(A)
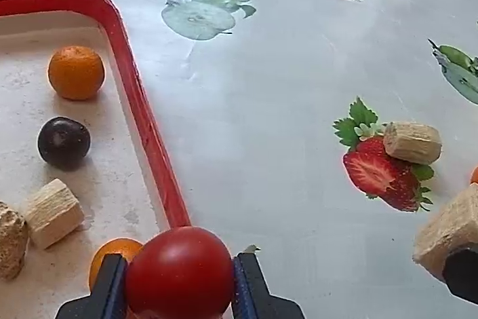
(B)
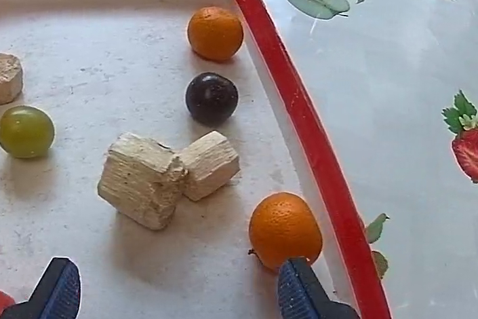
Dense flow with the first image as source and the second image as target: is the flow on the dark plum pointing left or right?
right

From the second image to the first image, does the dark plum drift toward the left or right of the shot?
left

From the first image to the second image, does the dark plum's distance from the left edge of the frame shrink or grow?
grow

